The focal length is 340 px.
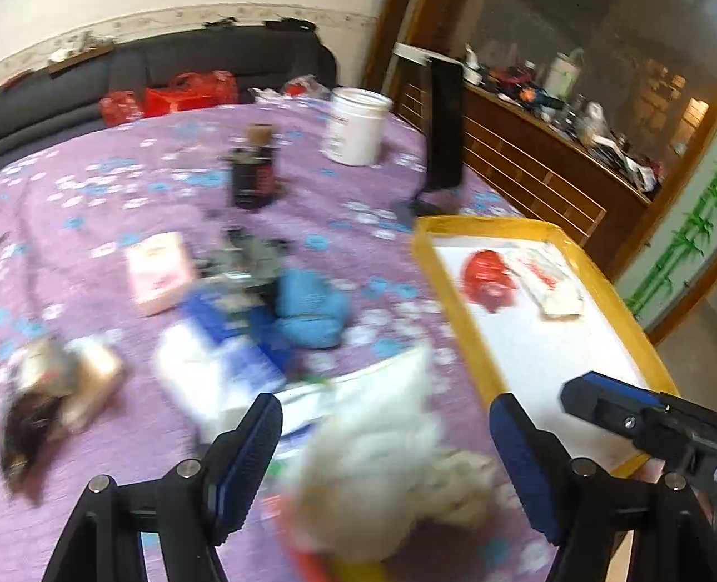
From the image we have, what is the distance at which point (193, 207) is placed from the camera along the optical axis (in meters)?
0.35

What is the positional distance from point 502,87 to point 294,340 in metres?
1.20

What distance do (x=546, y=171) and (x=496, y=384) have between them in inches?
36.71

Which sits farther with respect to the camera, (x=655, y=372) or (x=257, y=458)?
(x=655, y=372)

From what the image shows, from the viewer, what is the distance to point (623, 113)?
0.75 metres

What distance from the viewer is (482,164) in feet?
3.55

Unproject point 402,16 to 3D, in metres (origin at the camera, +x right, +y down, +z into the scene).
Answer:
(0.182, -1.371, 1.281)

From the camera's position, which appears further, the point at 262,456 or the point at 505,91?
the point at 505,91

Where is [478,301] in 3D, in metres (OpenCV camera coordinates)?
(0.123, 0.010, 0.335)

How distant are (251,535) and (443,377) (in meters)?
0.19

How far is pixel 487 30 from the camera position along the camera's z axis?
1083 millimetres

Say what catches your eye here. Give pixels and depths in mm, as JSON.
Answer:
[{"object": "pink box", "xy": [158, 272], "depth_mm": 255}, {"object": "stand", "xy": [444, 133], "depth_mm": 355}, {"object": "dark bottle", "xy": [252, 172], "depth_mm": 342}, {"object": "blue cloth", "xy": [308, 311], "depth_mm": 250}, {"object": "yellow-rimmed white tray", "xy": [627, 322], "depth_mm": 318}, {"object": "white jar", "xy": [355, 128], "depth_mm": 452}]

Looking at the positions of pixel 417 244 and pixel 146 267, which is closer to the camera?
pixel 146 267

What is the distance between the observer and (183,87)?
90.6 centimetres

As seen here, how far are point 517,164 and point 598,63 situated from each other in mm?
526

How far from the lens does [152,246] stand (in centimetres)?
27.1

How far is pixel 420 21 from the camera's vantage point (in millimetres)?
1164

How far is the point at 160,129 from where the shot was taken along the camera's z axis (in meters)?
0.49
